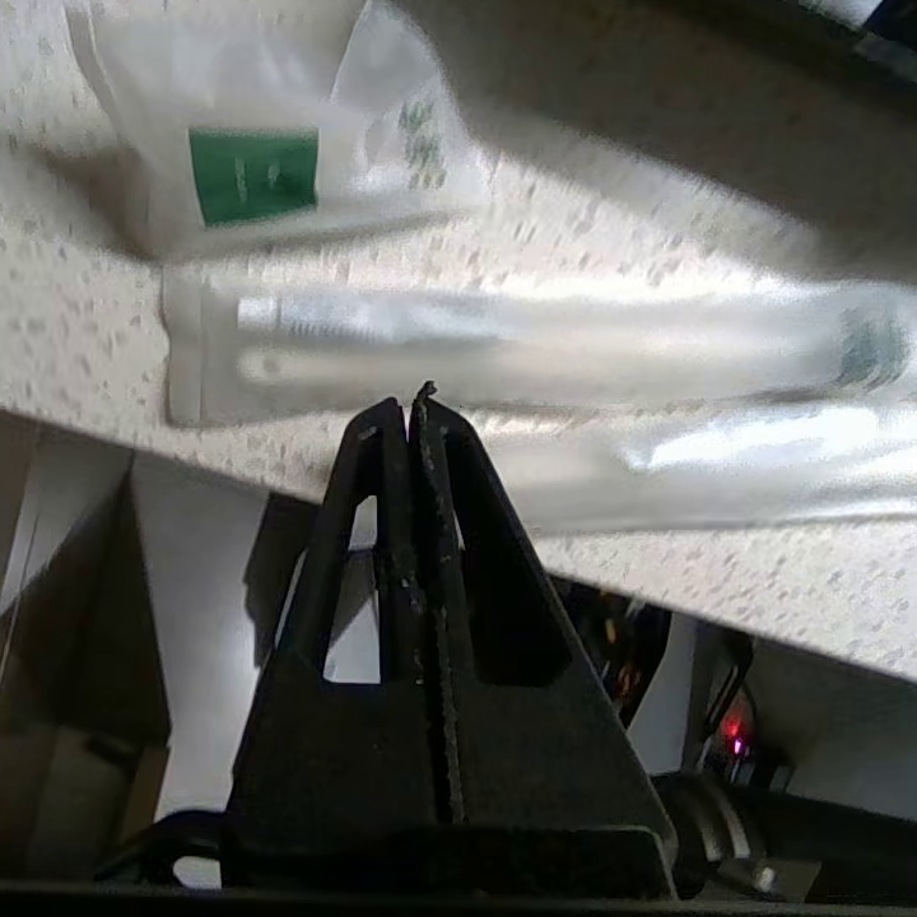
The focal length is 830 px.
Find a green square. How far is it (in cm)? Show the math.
Location: (255, 167)
Edges: (194, 177), (315, 177)
Size in pixels = 315 - 194 = 121 px
Real size ~ 2.8 cm
Distance = focal length * real size / size in pixels = 830 * 2.8 / 121 = 19.2 cm
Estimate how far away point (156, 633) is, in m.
1.23
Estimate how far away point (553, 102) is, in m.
0.21
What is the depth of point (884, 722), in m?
1.34
